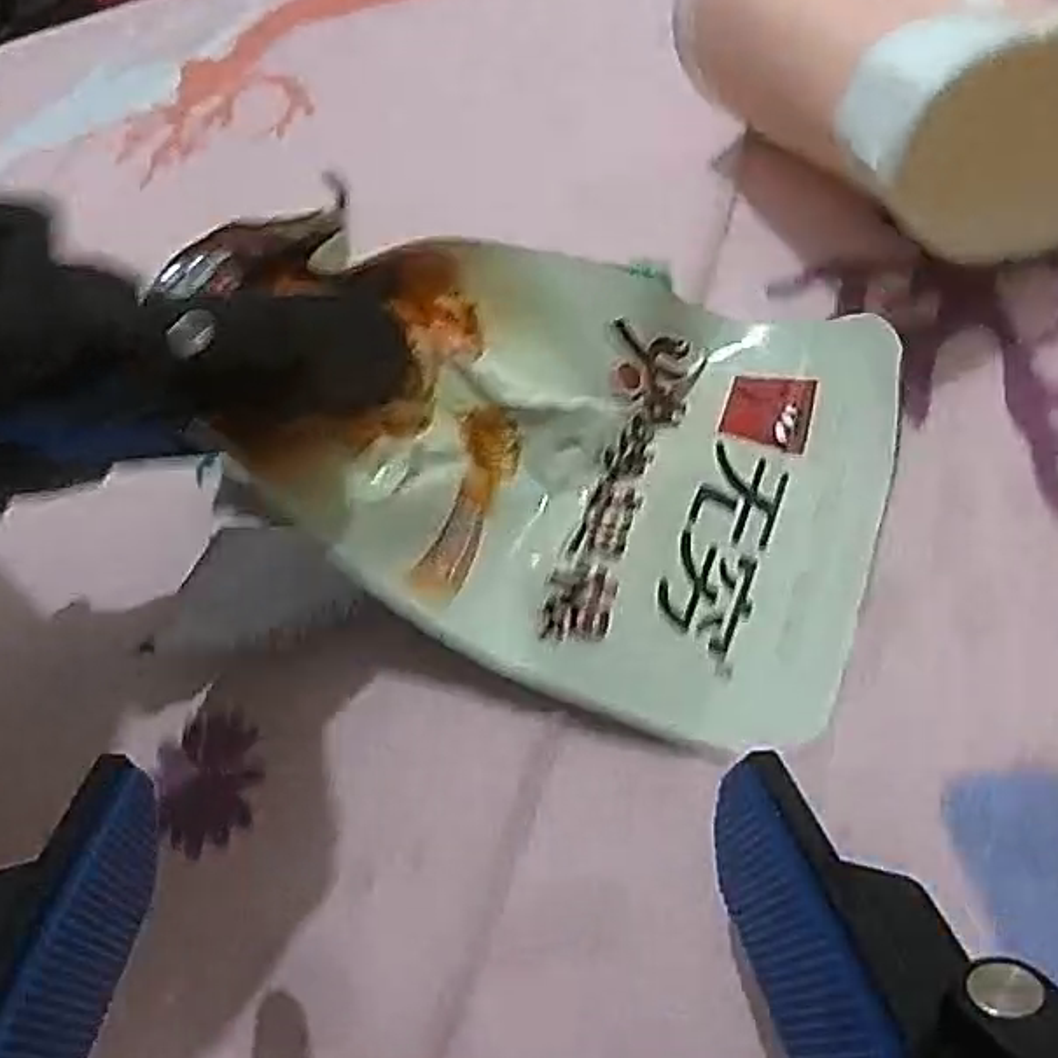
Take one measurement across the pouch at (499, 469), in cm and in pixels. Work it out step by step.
Real size ≈ 9.2 cm
Opposite edges: (296, 423), (875, 555)
Size in pixels = √((875 - 296)² + (555 - 423)²) = 594 px
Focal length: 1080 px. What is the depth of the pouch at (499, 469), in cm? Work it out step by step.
Distance from the camera = focal length × real size / size in pixels = 1080 × 9.2 / 594 = 16.7 cm
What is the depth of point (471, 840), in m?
0.15
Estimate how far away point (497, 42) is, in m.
0.31
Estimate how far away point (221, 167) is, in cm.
33.0
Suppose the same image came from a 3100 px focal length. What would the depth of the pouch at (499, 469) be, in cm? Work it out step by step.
Distance from the camera = focal length × real size / size in pixels = 3100 × 9.2 / 594 = 48.0 cm
